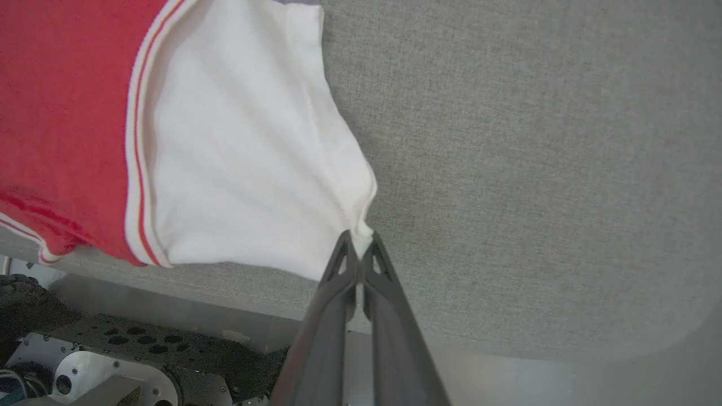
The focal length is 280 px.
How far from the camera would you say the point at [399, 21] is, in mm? 161 mm
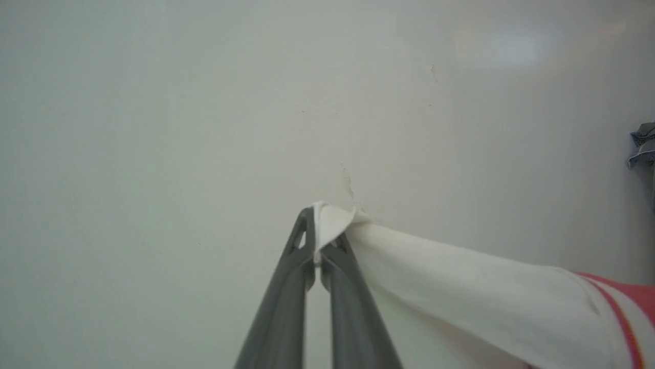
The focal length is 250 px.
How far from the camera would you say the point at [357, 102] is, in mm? 577 mm
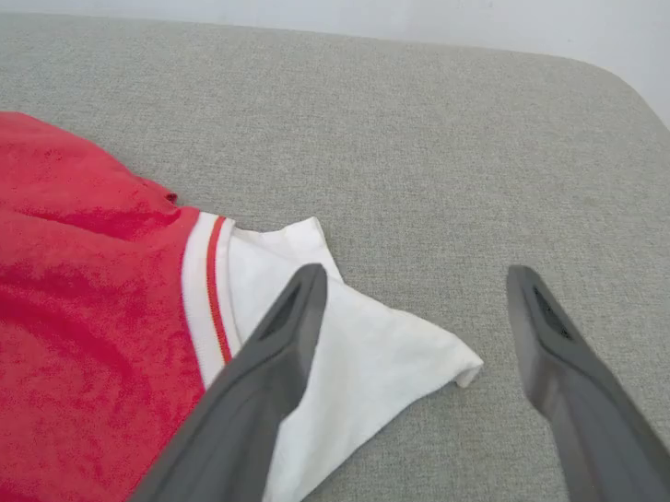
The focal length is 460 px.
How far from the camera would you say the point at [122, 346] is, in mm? 206 mm
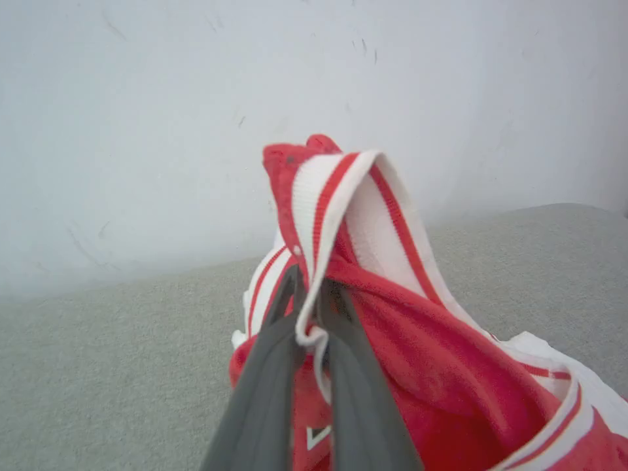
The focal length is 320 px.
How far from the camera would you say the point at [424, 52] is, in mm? 434 mm
